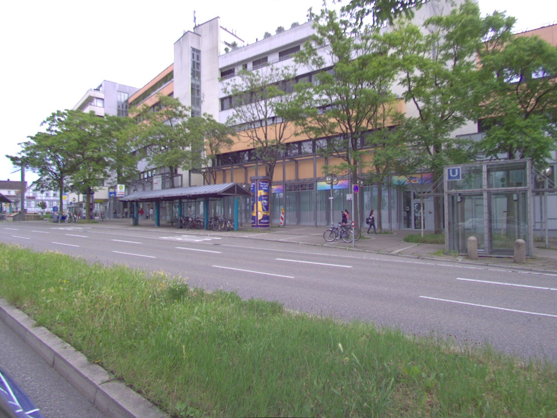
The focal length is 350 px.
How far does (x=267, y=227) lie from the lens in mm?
26764

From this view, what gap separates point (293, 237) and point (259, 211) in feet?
14.8

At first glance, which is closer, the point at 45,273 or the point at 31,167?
the point at 45,273

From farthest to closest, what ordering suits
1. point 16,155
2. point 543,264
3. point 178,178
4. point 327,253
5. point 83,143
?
point 178,178 → point 83,143 → point 16,155 → point 327,253 → point 543,264

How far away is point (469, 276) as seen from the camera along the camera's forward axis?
965 centimetres

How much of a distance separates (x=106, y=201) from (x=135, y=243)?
4872cm

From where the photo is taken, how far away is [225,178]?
4067 centimetres

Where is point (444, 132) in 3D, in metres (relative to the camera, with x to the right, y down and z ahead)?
(10.40, -4.65, 21.79)

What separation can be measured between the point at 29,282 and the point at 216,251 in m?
10.0

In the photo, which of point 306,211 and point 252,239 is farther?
point 306,211

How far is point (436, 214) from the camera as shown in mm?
25179

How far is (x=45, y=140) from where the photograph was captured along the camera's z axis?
37.2m

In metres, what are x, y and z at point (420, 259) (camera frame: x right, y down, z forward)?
(5.46, 1.88, 13.35)

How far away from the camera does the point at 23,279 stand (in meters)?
6.25

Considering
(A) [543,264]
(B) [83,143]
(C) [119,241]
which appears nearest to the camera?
(A) [543,264]

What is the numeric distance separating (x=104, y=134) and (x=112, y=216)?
24364 millimetres

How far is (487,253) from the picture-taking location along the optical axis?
15.0 m

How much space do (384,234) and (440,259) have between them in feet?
38.1

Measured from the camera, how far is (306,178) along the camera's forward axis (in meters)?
34.3

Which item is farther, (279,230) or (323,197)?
(323,197)

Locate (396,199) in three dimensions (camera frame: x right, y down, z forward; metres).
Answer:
(9.95, -0.80, 29.31)

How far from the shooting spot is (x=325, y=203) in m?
32.9

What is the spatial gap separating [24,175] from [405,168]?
166 ft
